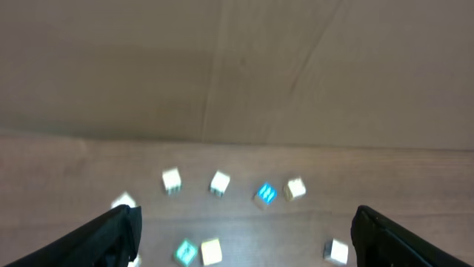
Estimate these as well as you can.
Fingertips: closer than 18 cm to the blue-topped cube located at (x=265, y=196)?
(1) Yes
(2) No
Answer: 2
